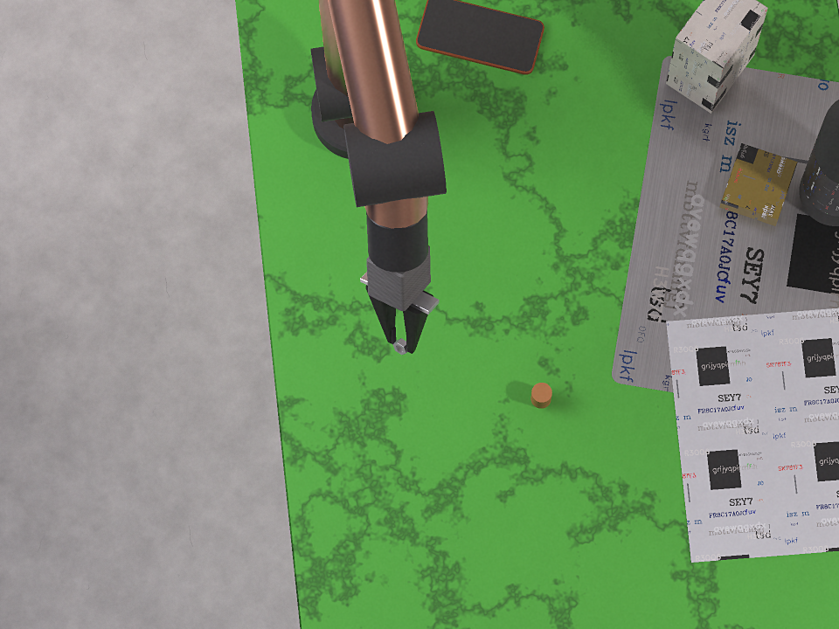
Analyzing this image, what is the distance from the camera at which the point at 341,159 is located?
3.545m

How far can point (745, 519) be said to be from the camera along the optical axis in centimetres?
341.8

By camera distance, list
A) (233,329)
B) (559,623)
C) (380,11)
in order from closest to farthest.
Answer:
(380,11), (559,623), (233,329)

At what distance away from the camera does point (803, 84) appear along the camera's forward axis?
3566 millimetres

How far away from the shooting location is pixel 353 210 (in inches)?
138.86

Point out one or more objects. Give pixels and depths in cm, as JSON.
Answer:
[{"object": "box", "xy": [758, 184], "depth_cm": 350.1}, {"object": "phone", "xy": [481, 35], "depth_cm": 357.8}]

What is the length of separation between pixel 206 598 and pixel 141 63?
2.791 ft

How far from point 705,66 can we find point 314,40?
499mm

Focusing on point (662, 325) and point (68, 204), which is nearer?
point (662, 325)

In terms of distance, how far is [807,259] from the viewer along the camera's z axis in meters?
3.505

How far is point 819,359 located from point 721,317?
128mm

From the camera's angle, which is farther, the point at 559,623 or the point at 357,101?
the point at 559,623

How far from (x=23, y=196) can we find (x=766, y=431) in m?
1.449

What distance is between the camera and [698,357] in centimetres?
347.2

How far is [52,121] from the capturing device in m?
4.453

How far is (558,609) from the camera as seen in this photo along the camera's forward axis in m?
3.392

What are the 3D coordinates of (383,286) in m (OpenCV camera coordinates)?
(-0.040, -0.030, 3.138)

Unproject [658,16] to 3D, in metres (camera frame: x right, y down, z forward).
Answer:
(0.298, -0.372, 3.592)
